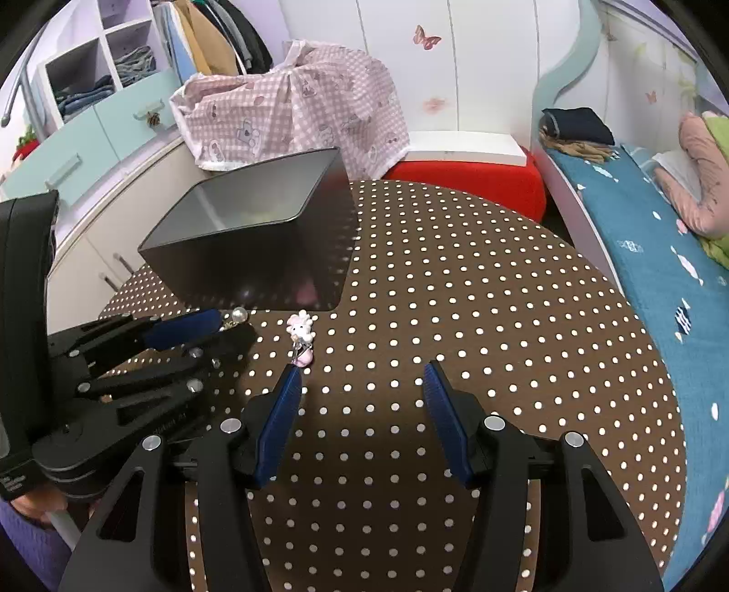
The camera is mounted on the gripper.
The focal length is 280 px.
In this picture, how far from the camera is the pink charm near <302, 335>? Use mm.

About 159 mm

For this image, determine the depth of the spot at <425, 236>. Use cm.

About 20.1 cm

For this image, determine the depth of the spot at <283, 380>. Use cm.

About 10.3 cm

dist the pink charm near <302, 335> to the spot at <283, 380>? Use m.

About 0.057 m

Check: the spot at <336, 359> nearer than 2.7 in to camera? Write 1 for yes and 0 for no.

0

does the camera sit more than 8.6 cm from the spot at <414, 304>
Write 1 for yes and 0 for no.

1

